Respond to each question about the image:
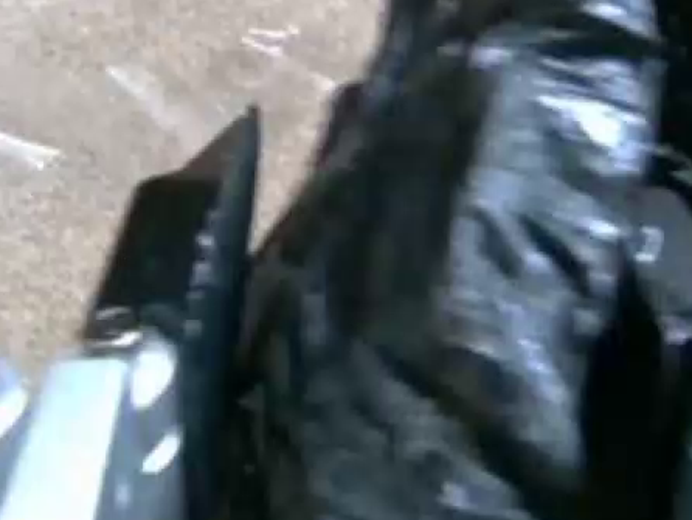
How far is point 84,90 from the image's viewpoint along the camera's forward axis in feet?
1.212

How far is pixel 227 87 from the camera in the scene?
39.9 cm

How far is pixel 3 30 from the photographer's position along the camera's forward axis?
36.2cm

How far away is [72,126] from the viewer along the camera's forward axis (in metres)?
0.363

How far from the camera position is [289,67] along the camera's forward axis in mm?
419
